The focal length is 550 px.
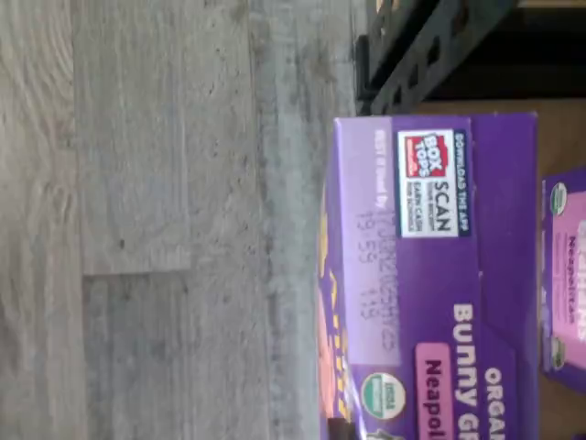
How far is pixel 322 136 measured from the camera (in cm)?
45.8

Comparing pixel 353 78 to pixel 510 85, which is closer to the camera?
pixel 510 85

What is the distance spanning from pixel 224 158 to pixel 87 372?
0.658ft

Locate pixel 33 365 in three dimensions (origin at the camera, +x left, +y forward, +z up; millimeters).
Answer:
(208, 433, -105)

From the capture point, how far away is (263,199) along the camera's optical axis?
45.2 centimetres

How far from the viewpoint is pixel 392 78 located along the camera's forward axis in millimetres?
346

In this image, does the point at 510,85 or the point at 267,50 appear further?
the point at 267,50

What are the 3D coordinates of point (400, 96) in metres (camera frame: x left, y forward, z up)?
(-0.059, 0.325, 0.078)

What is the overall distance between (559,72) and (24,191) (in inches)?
15.59

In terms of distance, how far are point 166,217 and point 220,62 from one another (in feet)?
0.440

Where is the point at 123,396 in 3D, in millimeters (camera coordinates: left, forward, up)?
(140, 436, -130)

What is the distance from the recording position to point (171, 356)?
440 millimetres

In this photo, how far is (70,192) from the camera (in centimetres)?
44.2

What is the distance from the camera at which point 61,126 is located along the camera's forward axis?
1.455ft

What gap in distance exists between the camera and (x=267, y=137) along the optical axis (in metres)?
0.454

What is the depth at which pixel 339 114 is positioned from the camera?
1.508 feet

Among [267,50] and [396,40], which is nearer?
[396,40]

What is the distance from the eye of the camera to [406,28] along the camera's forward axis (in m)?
0.317

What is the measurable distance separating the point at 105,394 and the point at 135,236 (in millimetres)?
125

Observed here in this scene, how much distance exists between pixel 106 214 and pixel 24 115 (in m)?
0.102

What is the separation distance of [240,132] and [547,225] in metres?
0.242
